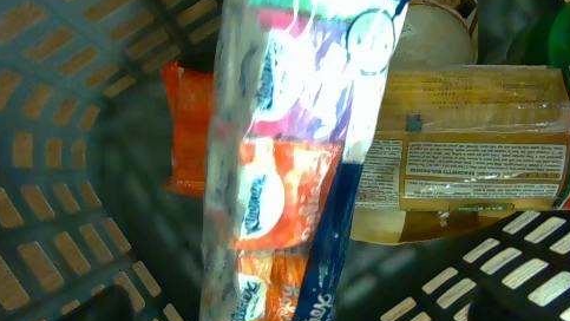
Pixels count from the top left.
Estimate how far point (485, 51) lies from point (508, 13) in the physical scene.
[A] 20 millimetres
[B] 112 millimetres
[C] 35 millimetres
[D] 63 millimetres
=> [C] 35 millimetres
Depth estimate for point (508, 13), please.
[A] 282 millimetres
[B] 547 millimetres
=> [A] 282 millimetres
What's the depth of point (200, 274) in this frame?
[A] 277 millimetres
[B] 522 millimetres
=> [A] 277 millimetres
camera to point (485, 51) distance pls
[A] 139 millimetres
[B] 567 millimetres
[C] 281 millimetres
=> [C] 281 millimetres
